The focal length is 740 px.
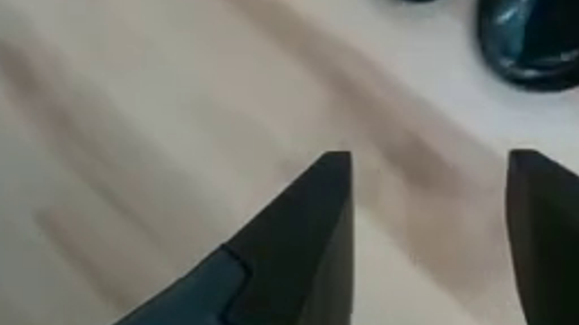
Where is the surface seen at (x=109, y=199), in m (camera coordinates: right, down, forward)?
(-0.083, 0.016, 0.362)

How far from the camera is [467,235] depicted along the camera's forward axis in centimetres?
27.7

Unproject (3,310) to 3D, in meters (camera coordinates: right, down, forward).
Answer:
(-0.149, 0.076, 0.420)

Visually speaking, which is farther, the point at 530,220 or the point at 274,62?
the point at 274,62

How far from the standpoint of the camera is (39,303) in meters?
0.405

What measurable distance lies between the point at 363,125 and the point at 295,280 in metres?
0.219

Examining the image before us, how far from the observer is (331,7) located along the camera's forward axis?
27.8cm

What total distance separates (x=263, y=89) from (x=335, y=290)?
0.732 feet

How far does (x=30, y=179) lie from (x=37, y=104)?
40mm

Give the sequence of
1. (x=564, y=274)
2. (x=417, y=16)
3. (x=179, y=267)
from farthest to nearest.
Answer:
(x=179, y=267)
(x=417, y=16)
(x=564, y=274)

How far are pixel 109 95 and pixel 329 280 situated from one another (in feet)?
0.922

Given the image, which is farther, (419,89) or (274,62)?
(274,62)

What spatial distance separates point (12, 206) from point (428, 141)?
0.228 metres

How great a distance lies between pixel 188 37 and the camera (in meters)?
0.314

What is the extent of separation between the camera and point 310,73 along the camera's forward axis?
0.953 ft

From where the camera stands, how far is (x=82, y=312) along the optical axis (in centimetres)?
39.1

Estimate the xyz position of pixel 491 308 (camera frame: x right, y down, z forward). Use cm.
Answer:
(7.7, 5.5, 28.1)

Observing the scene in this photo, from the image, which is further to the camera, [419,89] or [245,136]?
[245,136]

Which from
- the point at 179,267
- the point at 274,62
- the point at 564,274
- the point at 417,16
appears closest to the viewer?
the point at 564,274

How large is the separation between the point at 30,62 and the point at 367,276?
19.1 centimetres

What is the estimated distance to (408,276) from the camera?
29.4cm

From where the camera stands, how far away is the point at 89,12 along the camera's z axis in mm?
337

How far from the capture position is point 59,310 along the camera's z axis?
399 millimetres
